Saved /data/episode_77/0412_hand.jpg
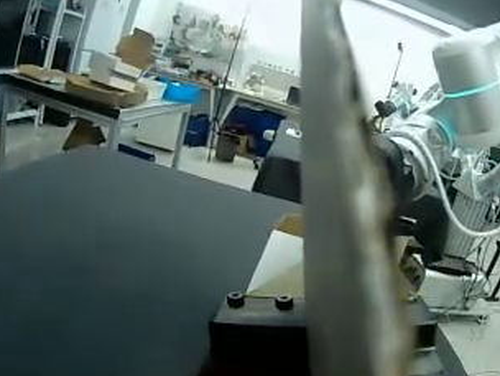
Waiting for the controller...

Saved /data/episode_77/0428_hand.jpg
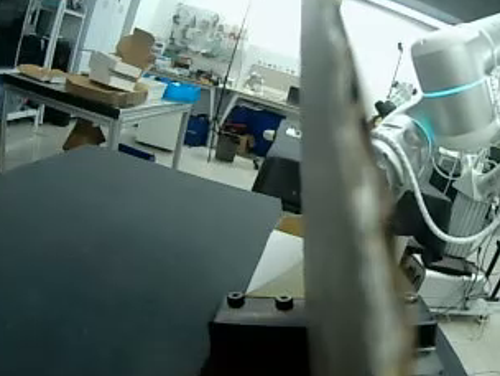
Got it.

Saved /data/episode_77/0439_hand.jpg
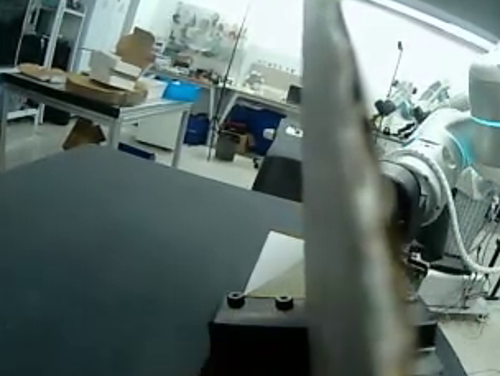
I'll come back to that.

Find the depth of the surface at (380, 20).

4.10 m.

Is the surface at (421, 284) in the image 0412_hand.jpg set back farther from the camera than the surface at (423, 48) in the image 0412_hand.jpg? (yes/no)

No.

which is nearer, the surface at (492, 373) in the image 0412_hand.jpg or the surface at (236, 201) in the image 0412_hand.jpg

The surface at (236, 201) in the image 0412_hand.jpg.

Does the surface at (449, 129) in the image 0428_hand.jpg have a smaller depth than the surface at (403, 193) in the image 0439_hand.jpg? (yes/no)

No.

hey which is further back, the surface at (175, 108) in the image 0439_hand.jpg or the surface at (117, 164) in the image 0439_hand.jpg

The surface at (175, 108) in the image 0439_hand.jpg.

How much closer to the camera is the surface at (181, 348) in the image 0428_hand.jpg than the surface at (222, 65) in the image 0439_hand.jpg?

4.22 m.

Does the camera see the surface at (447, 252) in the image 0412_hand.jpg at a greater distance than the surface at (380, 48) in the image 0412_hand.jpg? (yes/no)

No.

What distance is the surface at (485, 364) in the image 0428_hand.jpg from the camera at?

1.26 m.

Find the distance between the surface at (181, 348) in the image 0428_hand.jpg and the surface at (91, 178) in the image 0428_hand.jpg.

0.40 m.

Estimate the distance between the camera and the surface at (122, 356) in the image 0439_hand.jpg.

0.26 m.

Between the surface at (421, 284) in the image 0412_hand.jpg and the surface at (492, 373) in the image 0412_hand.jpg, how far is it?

0.61 m.

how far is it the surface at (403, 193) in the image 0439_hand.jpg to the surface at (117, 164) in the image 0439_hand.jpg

0.58 m.

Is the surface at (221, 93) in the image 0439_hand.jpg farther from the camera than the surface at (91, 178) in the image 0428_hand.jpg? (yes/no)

Yes.

